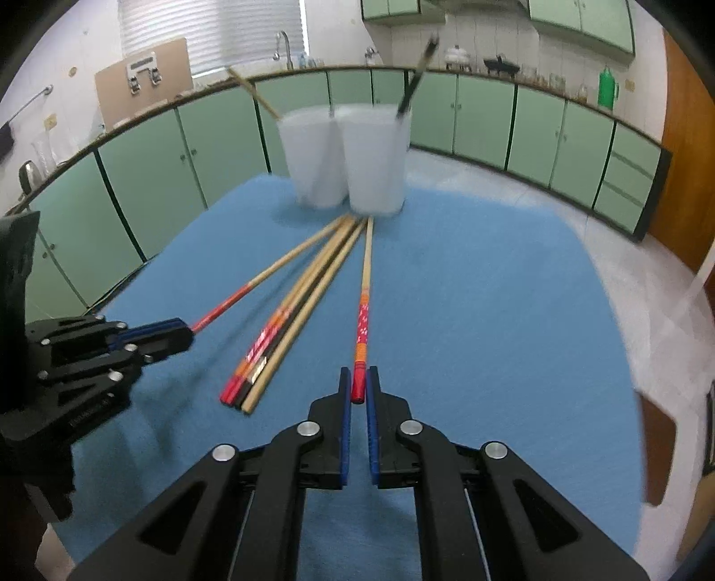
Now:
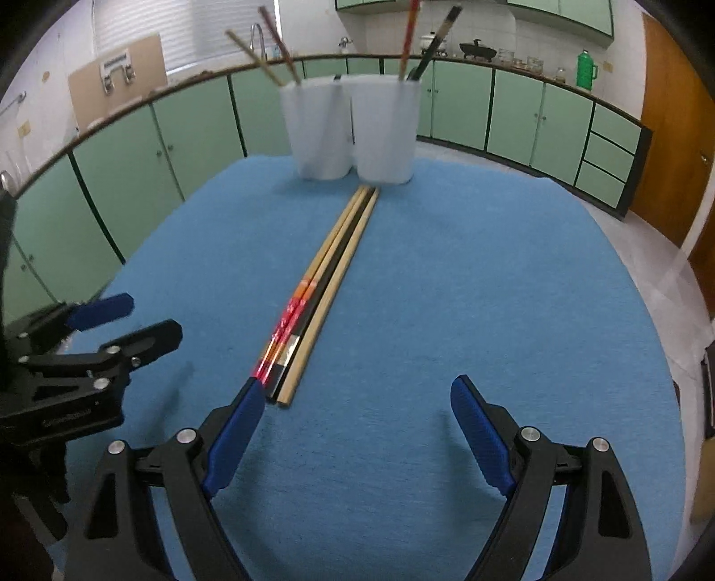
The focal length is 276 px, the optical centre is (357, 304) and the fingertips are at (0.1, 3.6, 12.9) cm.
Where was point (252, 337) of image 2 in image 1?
[233, 354]
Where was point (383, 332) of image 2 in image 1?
[342, 361]
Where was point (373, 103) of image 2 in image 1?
[363, 138]
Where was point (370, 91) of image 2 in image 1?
[359, 127]
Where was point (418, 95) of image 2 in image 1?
[406, 131]
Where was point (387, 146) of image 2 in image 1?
[377, 180]
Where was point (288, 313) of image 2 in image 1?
[261, 339]
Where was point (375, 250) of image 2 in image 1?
[351, 283]
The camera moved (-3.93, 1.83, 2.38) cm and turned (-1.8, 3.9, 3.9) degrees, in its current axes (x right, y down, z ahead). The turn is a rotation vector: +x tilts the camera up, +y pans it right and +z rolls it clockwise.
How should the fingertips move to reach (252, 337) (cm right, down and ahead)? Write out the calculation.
Same point in image 1: (233, 354)
Lens distortion: too large to triangulate
Depth ≈ 16.4 cm
Right of the camera ≈ -6.6 cm
Down from the camera ≈ 2.1 cm
Offset = (right, down, depth) - fingertips = (-6.6, 2.1, 16.4) - (0.1, 3.6, 12.9) = (-6.7, -1.5, 3.5) cm
Between the fingers? no
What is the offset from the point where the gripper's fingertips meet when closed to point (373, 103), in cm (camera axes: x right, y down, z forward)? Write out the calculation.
Same point in image 1: (363, 138)
Lens distortion: too large to triangulate
Depth ≈ 21.2 cm
Right of the camera ≈ 1.6 cm
Down from the camera ≈ -19.4 cm
Offset = (right, down, depth) - fingertips = (1.6, -19.4, 21.2) - (0.1, 3.6, 12.9) = (1.5, -23.0, 8.3) cm
Between the fingers? no
